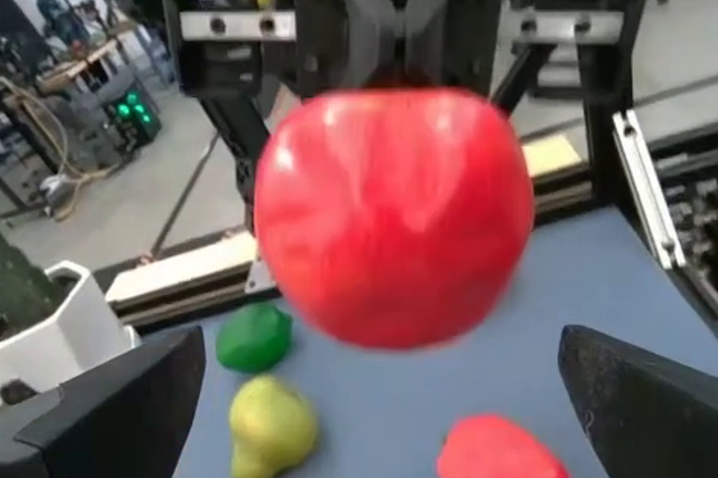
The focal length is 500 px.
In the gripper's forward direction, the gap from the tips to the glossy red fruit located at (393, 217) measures 1.7 cm.
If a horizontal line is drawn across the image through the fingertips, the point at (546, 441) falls below it.
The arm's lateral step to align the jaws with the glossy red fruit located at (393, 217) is 0.2 cm right.
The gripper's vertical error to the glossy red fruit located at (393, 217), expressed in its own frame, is 2.7 cm up.
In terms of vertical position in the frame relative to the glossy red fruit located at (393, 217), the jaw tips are further down.
